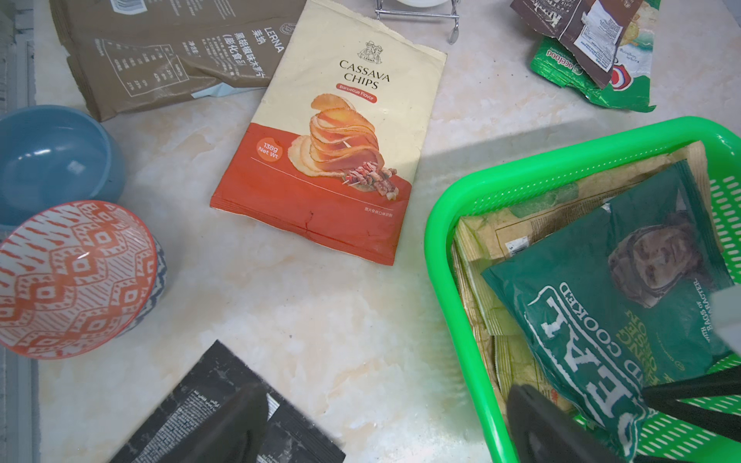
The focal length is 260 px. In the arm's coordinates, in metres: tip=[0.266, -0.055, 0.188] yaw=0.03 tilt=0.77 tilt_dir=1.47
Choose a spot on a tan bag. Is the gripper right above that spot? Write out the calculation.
Tan bag: pixel (562, 201)
Where the gripper would land: (356, 349)
Offset right in the picture ≈ 0.192 m
Offset up in the picture ≈ 0.129 m
Picture right, in the arm's axes = (cos(yaw), sin(yaw)) = (cos(0.03), sin(0.03)) = (1.000, 0.030)
Picture up, in the arm's axes = (-sin(yaw), cos(yaw)) = (-0.030, 1.000)
Move = offset right × picture right + offset up × picture up = 0.192 × (1.000, 0.030) + 0.129 × (-0.030, 1.000) = (0.188, 0.135) m
Target = tip + move = (0.266, -0.055) + (0.188, 0.135) = (0.454, 0.080) m
Length of the move = √(0.188² + 0.135²) = 0.231 m
Lined up (within 0.02 m)? 0.231 ≥ 0.02, so no
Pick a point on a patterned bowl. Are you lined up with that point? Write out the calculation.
Patterned bowl: pixel (72, 276)
Where the gripper would land: (356, 349)
Offset right in the picture ≈ -0.222 m
Offset up in the picture ≈ 0.057 m
Picture right, in the arm's axes = (cos(yaw), sin(yaw)) = (cos(0.03), sin(0.03)) = (1.000, 0.030)
Picture up, in the arm's axes = (-sin(yaw), cos(yaw)) = (-0.030, 1.000)
Move = offset right × picture right + offset up × picture up = -0.222 × (1.000, 0.030) + 0.057 × (-0.030, 1.000) = (-0.224, 0.050) m
Target = tip + move = (0.266, -0.055) + (-0.224, 0.050) = (0.042, -0.005) m
Length of the move = √((-0.224)² + 0.050²) = 0.230 m
Lined up (within 0.02 m)? 0.230 ≥ 0.02, so no
